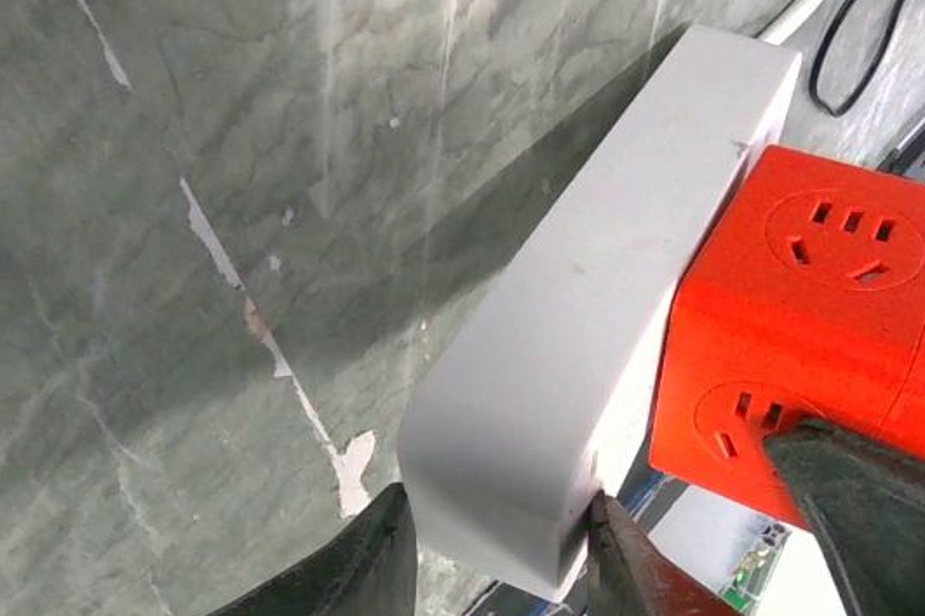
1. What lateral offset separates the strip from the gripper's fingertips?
Right: 14 millimeters
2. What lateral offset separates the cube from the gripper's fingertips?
Right: 62 millimeters
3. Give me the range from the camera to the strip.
133 millimeters
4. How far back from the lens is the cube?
136 millimeters
